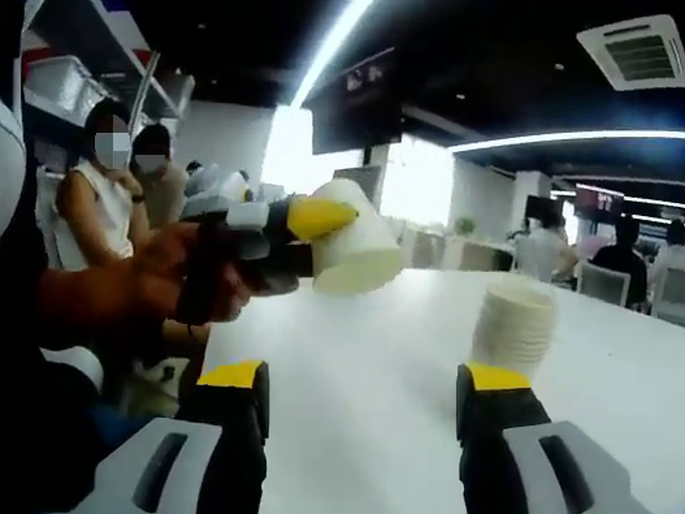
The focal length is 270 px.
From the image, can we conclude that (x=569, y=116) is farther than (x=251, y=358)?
Yes

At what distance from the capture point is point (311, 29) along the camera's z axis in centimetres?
222.2

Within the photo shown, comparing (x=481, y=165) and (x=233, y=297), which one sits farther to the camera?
(x=481, y=165)

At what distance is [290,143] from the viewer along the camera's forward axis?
4.513 m

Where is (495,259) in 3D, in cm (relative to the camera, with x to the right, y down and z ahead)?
(232.8, 6.4, 375.1)

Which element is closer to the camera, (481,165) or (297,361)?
(297,361)

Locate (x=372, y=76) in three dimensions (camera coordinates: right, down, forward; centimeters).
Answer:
(10.0, -64.8, 83.5)

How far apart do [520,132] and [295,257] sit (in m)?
5.135

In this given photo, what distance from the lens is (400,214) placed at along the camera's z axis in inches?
220.30

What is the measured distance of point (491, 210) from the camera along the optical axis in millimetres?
6217

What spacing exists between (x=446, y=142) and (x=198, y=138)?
5070mm

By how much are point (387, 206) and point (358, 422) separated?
17.942ft

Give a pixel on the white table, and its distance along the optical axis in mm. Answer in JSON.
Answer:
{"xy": [356, 407], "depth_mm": 236}

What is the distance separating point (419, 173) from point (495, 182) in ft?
7.818

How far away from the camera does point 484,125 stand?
4.050 meters

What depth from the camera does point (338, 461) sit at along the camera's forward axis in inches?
6.56

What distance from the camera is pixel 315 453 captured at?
0.563 ft

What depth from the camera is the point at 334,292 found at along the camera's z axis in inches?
8.77
